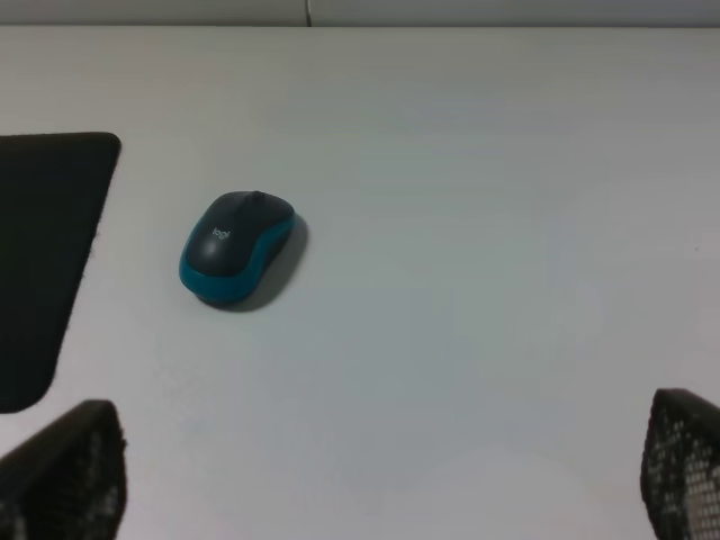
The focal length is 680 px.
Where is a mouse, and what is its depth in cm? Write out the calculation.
Location: (237, 249)
Opposite edges: (199, 220), (267, 267)
Apparent span = √((267 − 199)² + (267 − 220)²) = 83 px
Actual span ≈ 5.6 cm
Distance from the camera = focal length × actual span / apparent span = 680 × 5.6 / 83 = 45.9 cm
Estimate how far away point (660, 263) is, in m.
0.487
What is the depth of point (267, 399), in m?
0.415
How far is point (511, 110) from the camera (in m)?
0.601
